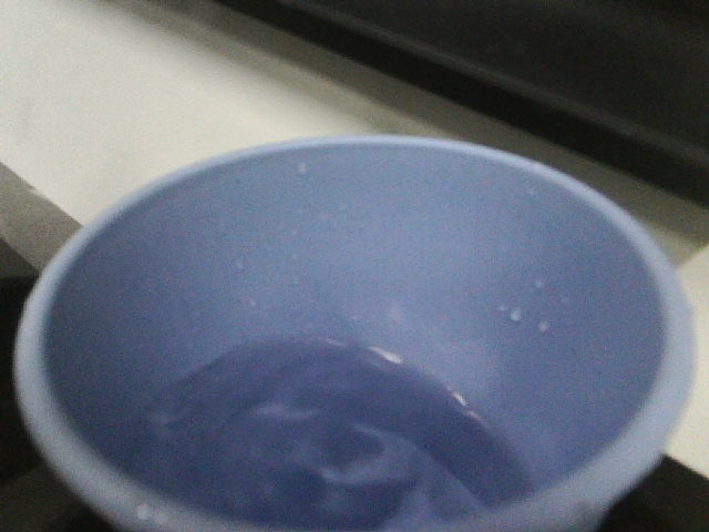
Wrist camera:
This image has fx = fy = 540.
- camera depth of point column 85, row 45: 637 mm.
- farther of point column 591, row 108 and point column 575, row 333: Point column 591, row 108.
- viewer distance to point column 36, row 102: 710 mm.
- camera range to point column 663, row 468: 64 mm.
- camera-nearest of point column 687, row 259 and point column 261, row 375: Point column 261, row 375.
- point column 591, row 108 distance from point column 663, row 468: 291 mm.
- estimated 3D distance, point column 85, row 45 to point column 261, row 375: 662 mm.
